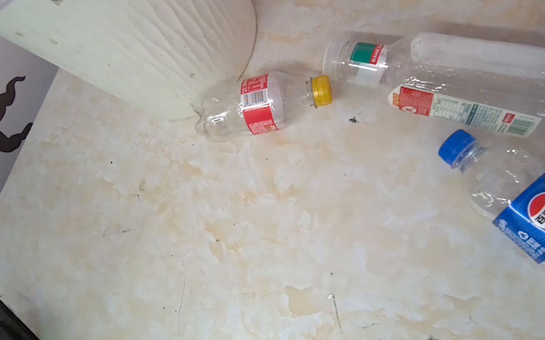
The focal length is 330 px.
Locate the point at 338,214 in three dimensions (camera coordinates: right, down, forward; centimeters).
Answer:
(7.0, 4.4, 36.0)

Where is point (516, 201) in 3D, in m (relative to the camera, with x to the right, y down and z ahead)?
(0.188, 0.023, 0.267)

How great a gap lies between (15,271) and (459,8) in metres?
0.699

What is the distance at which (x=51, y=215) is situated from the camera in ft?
1.653

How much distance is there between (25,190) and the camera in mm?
538

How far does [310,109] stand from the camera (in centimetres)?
40.1

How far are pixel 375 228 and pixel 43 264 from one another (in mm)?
482

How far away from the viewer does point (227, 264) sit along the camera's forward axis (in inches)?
15.27

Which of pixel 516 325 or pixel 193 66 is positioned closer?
pixel 516 325

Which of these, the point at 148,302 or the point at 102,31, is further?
the point at 148,302

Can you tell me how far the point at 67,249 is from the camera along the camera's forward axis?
0.476 metres

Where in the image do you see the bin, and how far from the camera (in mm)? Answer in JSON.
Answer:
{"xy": [129, 9], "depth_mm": 275}

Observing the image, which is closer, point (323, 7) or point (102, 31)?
point (102, 31)

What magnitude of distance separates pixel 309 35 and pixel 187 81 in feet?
0.545

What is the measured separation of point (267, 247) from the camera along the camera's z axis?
1.235 ft

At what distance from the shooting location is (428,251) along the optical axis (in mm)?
324

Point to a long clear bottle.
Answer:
(447, 65)

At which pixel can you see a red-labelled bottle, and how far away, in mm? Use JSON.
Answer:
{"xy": [257, 104], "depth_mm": 357}

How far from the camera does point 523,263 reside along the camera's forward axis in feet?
0.981

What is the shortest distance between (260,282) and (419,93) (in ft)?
0.800
